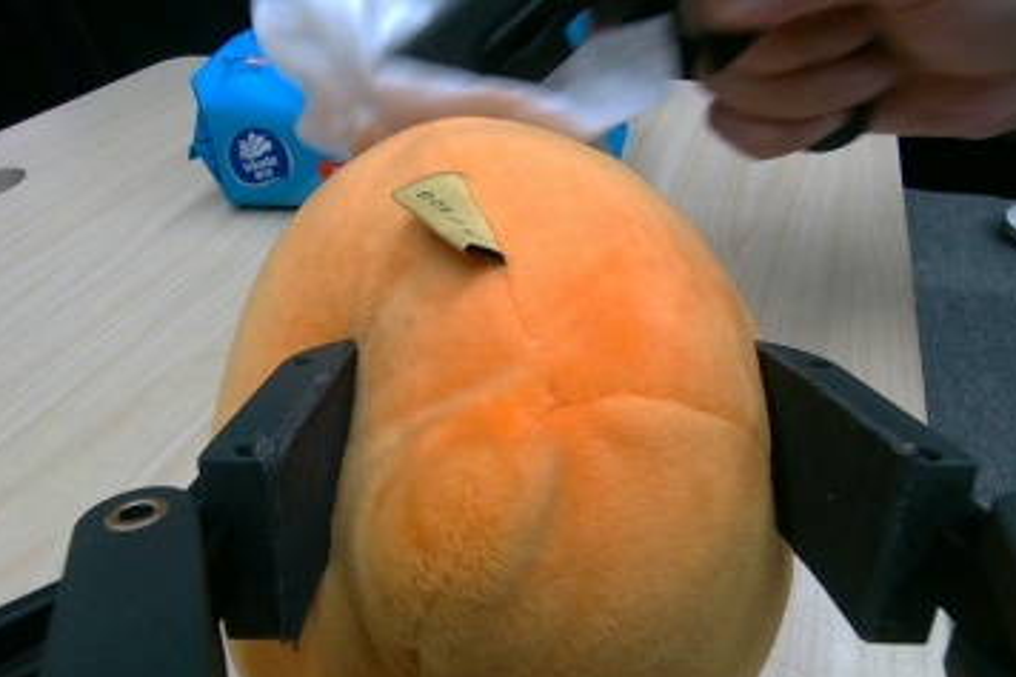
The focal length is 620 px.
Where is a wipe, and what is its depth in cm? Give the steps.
Position in the image: (378, 92)
Edges: (292, 78), (672, 78)
Apparent size = 672 − 292 = 380 px
Actual size ≈ 8.0 cm
Distance = focal length × actual size ÷ apparent size = 620 × 8.0 ÷ 380 = 13.1 cm
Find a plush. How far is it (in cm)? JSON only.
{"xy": [560, 552], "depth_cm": 7.1}
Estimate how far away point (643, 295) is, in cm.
8.3
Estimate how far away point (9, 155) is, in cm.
42.8
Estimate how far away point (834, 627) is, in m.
0.15
